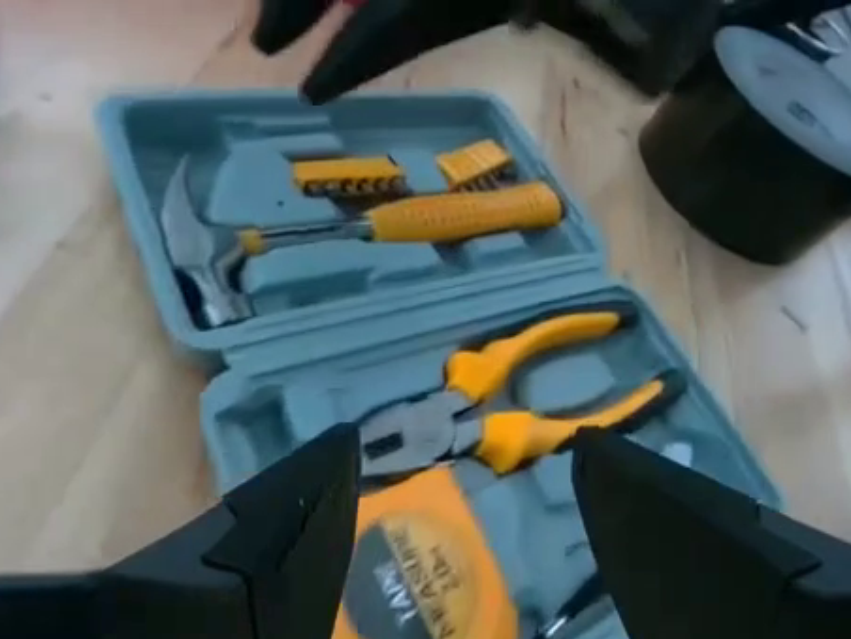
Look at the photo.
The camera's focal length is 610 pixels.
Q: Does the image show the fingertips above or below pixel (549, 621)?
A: Above.
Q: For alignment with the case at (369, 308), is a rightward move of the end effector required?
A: No.
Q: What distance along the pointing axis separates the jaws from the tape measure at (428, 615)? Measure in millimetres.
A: About 37 millimetres.
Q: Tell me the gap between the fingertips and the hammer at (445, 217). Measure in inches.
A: About 6.9 inches.
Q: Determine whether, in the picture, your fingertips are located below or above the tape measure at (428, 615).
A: Above.
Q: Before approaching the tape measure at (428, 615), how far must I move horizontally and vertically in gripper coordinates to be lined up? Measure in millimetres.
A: 9 millimetres left and 73 millimetres down.
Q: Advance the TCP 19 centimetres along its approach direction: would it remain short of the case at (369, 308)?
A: No.
